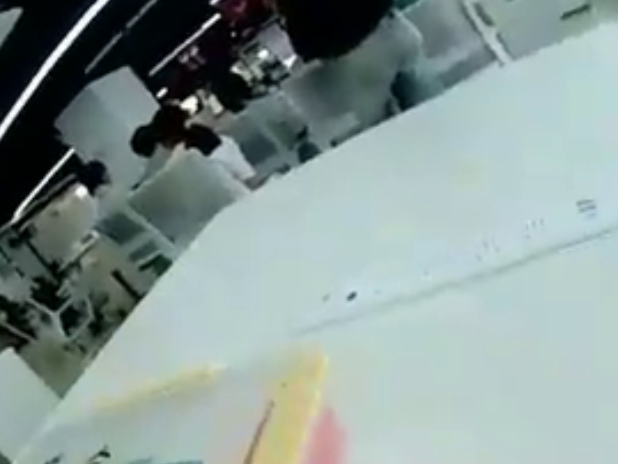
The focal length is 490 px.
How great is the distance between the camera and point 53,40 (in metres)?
3.65

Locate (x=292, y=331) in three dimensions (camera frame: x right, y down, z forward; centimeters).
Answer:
(-1.3, 8.6, 41.2)

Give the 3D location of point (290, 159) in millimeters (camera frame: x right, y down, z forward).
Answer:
(-97, -415, 2769)

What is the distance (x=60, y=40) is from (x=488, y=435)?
454.3cm

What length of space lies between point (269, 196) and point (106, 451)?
748mm

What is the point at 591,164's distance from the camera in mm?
357

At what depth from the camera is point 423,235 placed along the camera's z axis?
1.390 ft

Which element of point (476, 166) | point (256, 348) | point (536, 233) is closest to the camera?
point (536, 233)

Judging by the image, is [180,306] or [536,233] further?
[180,306]

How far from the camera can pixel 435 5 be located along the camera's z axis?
2.38 metres

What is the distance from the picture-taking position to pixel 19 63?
138.45 inches

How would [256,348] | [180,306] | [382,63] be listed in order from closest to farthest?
[256,348] < [180,306] < [382,63]

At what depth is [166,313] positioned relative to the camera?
68.3cm

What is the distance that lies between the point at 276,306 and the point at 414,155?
29.9cm

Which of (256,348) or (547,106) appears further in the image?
(547,106)

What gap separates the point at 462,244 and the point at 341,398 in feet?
0.52

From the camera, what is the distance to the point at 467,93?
0.76m

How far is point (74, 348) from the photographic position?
3375 mm

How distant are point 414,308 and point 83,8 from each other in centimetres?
428.6

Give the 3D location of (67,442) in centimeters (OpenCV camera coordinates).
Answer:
(-13.7, 11.7, 23.3)

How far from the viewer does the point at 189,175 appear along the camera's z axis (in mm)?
2061

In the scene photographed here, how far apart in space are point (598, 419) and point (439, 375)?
10.3 cm

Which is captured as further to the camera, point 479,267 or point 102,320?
point 102,320
